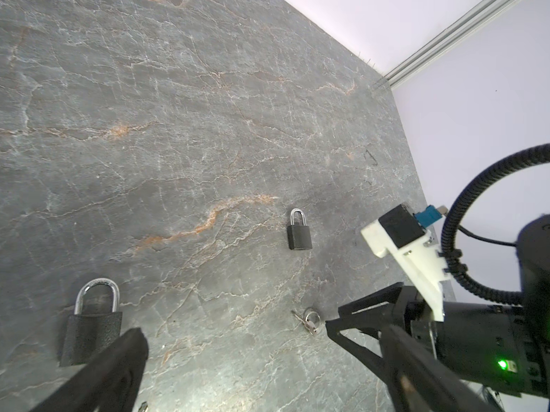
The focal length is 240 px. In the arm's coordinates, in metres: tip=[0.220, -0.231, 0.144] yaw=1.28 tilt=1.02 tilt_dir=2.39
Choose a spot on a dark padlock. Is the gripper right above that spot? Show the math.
Dark padlock: at (297, 232)
Going straight down, the gripper lands at: (160, 331)
Gap right in the image ≈ 0.146 m
Gap up in the image ≈ 0.100 m
Image right, in the arm's axes = (cos(yaw), sin(yaw)) = (cos(1.28), sin(1.28)) = (0.287, 0.958)
Image up, in the arm's axes = (-sin(yaw), cos(yaw)) = (-0.958, 0.287)
Move = gap right × image right + gap up × image up = 0.146 × (0.287, 0.958) + 0.100 × (-0.958, 0.287) = (-0.054, 0.169) m
Target = tip + move = (0.220, -0.231) + (-0.054, 0.169) = (0.166, -0.062) m
Length of the move = √((-0.054)² + 0.169²) = 0.177 m
Lined up (within 0.02 m)? 0.177 ≥ 0.02, so no
